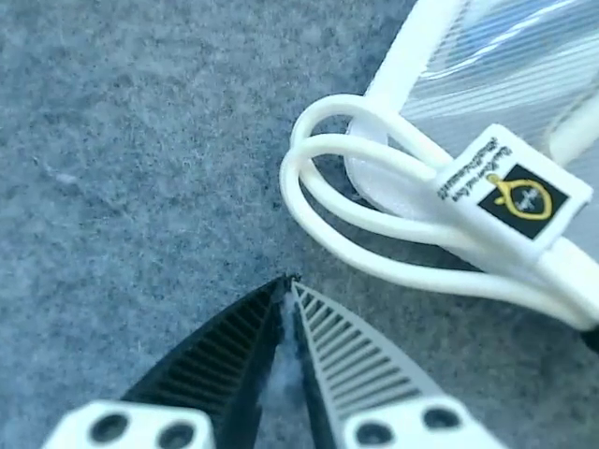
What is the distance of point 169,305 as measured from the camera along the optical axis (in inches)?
5.59

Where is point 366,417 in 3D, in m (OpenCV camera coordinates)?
(0.012, 0.035, 0.077)

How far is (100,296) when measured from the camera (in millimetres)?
144

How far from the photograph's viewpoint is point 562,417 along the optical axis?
0.427 ft

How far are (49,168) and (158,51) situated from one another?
0.057 meters

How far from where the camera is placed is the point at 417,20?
14.0 cm

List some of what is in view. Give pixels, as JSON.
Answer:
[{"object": "white tag", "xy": [510, 192]}]

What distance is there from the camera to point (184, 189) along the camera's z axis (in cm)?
14.4

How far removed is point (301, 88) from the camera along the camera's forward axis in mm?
144

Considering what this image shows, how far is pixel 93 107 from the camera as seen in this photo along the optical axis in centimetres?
15.1

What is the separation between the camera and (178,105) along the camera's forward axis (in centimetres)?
14.7

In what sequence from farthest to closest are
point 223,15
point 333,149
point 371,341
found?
point 223,15, point 333,149, point 371,341

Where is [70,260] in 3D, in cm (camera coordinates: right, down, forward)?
(-7.8, 1.2, 14.7)

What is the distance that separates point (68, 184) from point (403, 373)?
12.7cm

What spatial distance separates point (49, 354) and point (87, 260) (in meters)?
0.034

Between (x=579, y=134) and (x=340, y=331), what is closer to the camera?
(x=340, y=331)

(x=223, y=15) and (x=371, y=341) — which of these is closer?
(x=371, y=341)

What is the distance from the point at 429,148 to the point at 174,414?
0.097m
